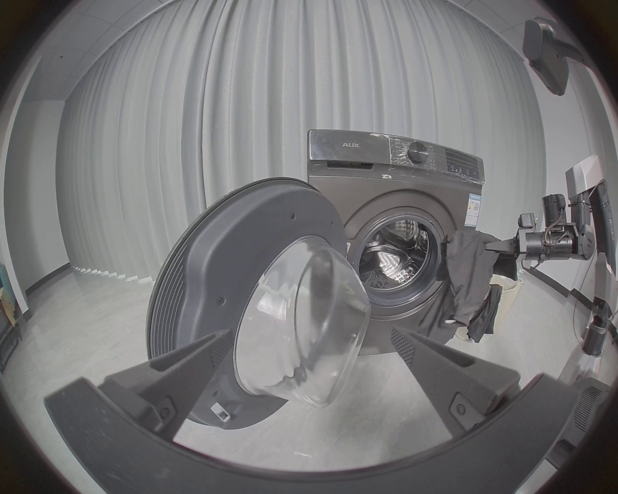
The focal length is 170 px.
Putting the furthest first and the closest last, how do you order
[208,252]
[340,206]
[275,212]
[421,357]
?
[340,206] > [275,212] > [208,252] > [421,357]

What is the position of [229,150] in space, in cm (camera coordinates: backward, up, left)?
(-83.0, 55.2, 45.7)

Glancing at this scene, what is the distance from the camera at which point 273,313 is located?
0.604ft

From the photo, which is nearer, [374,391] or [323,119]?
[374,391]

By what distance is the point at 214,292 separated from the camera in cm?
13.3

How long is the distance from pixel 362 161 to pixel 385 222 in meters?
0.18

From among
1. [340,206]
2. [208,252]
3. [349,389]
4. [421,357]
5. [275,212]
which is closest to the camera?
[421,357]

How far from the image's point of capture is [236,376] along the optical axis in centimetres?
16.5

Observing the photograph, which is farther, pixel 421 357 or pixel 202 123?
pixel 202 123

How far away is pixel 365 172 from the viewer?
15.99 inches

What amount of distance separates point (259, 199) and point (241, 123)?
0.96 meters

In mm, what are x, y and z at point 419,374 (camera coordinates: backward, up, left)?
(-63, -67, -57)

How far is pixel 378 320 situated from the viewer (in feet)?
1.86

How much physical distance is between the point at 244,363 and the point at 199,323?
90mm

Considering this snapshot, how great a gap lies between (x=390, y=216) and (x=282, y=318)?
407 mm

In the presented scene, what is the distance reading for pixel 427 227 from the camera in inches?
17.67

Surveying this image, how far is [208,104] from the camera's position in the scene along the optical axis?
70.3 centimetres

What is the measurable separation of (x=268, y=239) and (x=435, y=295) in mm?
659

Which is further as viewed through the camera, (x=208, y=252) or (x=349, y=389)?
(x=349, y=389)

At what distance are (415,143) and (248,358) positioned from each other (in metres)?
0.58

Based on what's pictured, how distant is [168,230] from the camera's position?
975 mm

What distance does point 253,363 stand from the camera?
6.88 inches

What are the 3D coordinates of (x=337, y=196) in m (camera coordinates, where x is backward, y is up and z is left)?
(-0.432, 0.133, -0.078)
